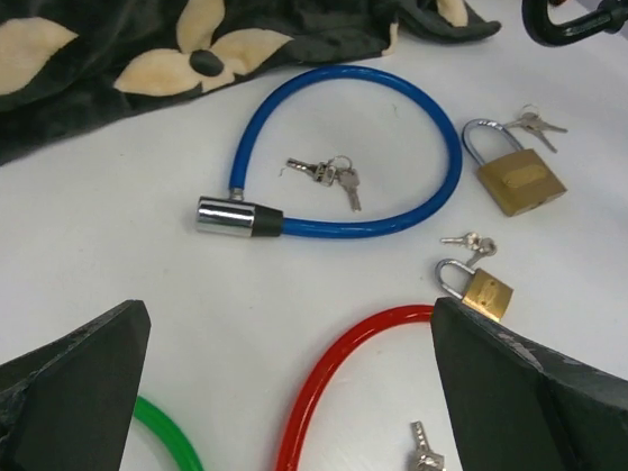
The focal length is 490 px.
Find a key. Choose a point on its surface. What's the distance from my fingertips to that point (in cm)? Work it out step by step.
Where the fingertips would meet: at (291, 309), depth ≈ 14.9 cm
Key: at (347, 178), depth ≈ 39.6 cm
Ahead = object depth - fingertip depth = 39.6 - 14.9 = 24.7 cm
Right of the fingertips ≈ 4.3 cm
Down from the fingertips ≈ -7.6 cm
Total distance = √(ahead² + right² + down²) = √(24.7² + 4.3² + (-7.6)²) = 26.2 cm
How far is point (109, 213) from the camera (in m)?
0.342
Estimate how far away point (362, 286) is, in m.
0.352
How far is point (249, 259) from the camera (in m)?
0.345
